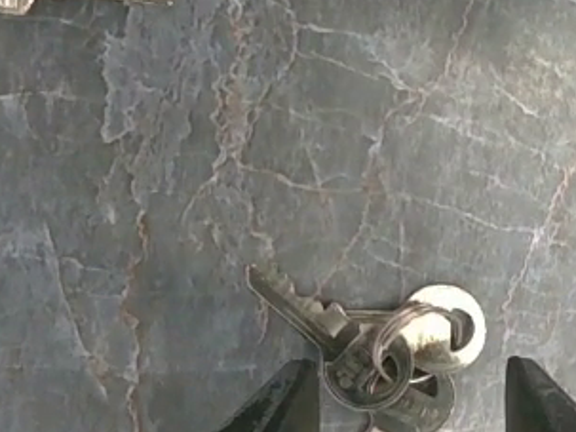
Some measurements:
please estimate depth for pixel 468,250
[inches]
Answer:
6.7 inches, roughly.
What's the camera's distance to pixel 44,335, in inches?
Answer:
Its depth is about 6.7 inches.
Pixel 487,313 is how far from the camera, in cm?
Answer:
Approximately 17.3 centimeters.
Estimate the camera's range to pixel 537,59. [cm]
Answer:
It's 16.7 centimeters away.
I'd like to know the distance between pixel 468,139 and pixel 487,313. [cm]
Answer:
The distance is about 3.7 centimeters.
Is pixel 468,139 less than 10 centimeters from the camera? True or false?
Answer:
False
